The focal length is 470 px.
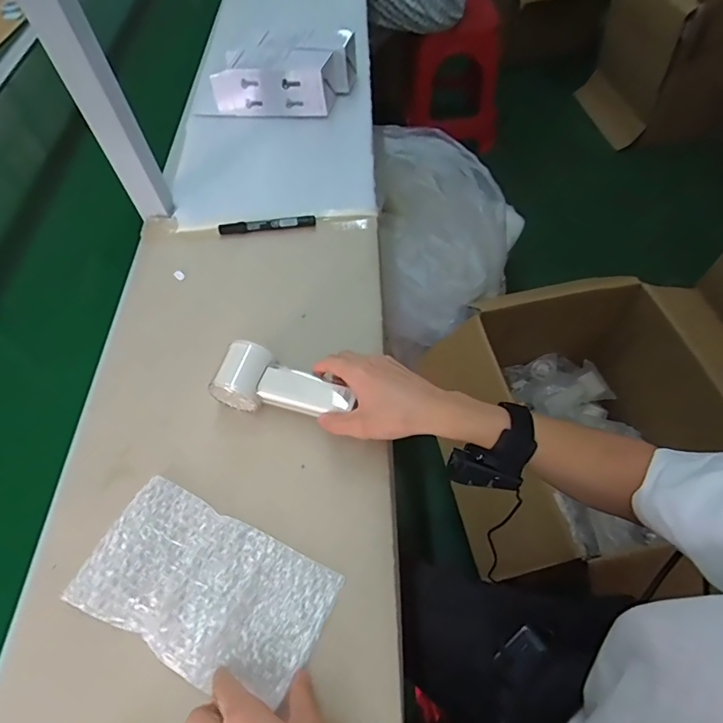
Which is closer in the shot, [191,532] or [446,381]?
[191,532]

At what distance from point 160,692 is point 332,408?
0.904 ft

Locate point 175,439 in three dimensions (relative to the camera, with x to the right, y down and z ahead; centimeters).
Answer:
(-19.4, 8.1, 48.6)

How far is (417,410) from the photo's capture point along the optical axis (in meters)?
0.411

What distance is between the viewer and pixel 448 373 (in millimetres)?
1084

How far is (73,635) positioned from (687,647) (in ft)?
1.533

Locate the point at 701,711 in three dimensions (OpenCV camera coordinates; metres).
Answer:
(0.184, 0.189, 0.253)

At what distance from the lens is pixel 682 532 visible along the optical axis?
0.356 m

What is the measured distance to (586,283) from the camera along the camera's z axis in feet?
3.367

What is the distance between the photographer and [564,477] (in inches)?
16.74

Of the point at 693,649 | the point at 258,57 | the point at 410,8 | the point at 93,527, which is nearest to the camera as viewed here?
the point at 693,649

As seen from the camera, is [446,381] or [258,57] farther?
[446,381]

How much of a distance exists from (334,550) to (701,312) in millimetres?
925

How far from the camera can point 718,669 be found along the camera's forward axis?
25.6 cm

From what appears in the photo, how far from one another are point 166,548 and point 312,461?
6.05 inches

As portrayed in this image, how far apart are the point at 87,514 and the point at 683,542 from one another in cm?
52.3

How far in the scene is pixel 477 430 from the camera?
41.6 centimetres

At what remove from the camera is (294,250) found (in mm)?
643

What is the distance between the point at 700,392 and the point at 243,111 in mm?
1311

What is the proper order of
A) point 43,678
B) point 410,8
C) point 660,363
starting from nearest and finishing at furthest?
point 43,678, point 660,363, point 410,8

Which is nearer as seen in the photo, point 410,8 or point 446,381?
point 446,381

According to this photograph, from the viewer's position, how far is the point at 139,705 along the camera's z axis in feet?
1.245

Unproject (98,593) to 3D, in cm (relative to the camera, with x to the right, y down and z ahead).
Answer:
(-23.0, 20.3, 40.9)
